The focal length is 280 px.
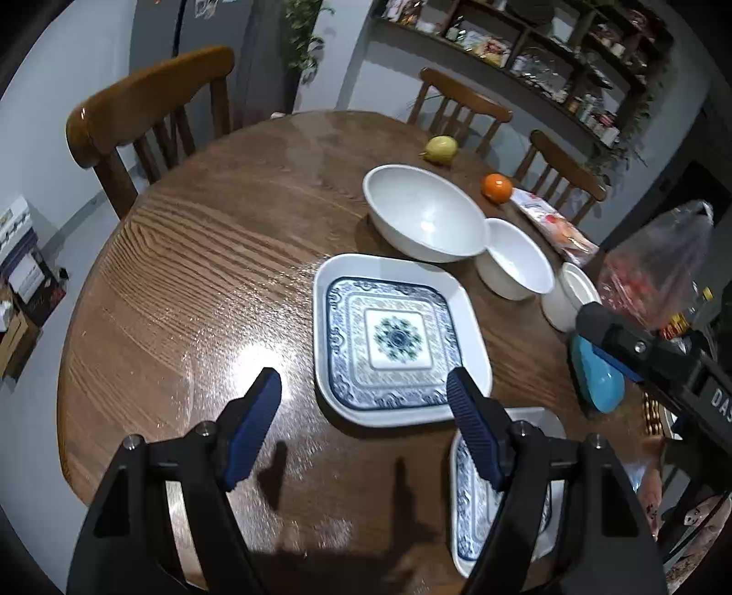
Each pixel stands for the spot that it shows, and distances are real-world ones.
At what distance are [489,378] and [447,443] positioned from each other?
0.069 m

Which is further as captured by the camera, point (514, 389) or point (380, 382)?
point (514, 389)

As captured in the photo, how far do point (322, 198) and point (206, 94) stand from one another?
109.4cm

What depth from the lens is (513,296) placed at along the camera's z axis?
0.960 feet

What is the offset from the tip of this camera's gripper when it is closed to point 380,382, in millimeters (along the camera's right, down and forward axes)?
(10, 28, 76)

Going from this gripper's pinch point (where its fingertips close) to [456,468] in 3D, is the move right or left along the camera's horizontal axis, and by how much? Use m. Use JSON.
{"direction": "right", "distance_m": 0.067}

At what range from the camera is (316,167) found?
35.3 centimetres

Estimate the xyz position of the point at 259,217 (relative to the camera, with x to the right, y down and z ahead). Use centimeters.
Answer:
(-11.2, -8.5, 26.9)

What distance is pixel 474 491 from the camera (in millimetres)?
168

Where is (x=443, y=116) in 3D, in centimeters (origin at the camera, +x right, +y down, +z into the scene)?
(35.8, -86.2, 108.7)

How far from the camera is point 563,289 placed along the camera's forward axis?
28.7 cm

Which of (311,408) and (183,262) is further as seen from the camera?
(183,262)

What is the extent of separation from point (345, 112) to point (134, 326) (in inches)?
23.15

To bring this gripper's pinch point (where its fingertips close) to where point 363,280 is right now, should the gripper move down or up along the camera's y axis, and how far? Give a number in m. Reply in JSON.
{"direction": "up", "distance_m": 0.052}

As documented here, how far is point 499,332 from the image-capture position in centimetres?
28.0

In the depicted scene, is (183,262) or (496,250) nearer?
(183,262)

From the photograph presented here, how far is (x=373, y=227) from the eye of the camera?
12.26 inches

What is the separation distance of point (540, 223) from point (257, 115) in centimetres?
125.2

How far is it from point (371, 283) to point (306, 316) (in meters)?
0.069

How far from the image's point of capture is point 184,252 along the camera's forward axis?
0.715 ft

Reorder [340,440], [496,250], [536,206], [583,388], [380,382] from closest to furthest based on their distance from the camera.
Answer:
[340,440] < [380,382] < [583,388] < [496,250] < [536,206]

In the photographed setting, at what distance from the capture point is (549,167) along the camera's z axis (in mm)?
903

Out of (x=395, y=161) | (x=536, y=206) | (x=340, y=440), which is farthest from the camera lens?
(x=536, y=206)

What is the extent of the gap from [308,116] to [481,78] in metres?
1.077

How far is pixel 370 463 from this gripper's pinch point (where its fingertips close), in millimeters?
89

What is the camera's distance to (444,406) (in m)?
0.207

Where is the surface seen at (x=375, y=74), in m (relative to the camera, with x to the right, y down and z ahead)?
(0.042, -1.161, 1.104)
